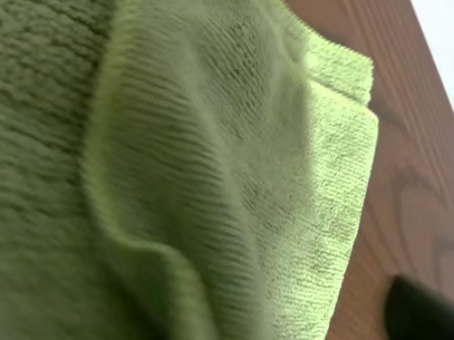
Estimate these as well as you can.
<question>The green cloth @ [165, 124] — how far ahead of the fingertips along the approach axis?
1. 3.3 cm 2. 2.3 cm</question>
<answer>1</answer>
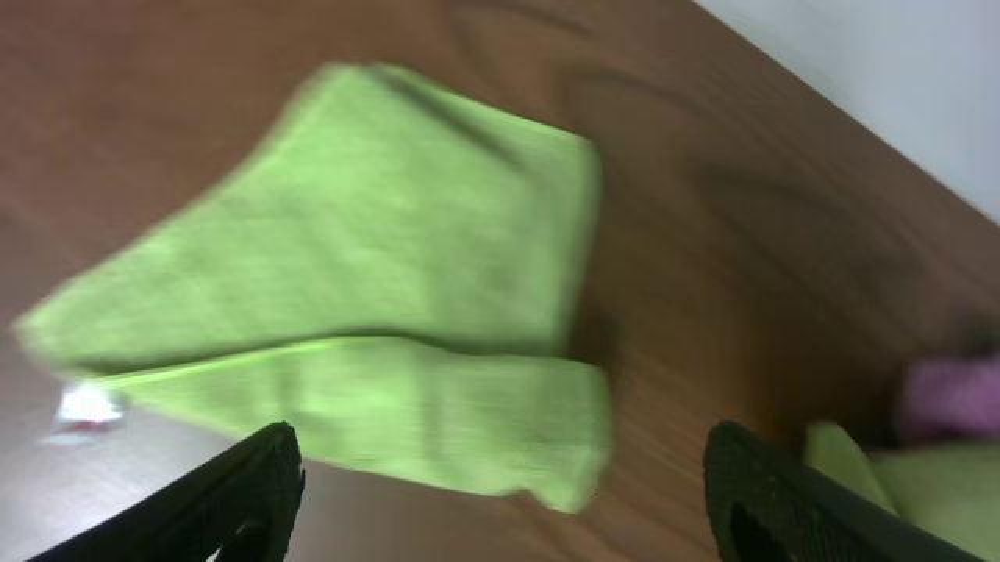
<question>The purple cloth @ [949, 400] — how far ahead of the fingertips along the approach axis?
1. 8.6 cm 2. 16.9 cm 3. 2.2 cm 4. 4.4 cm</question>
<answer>2</answer>
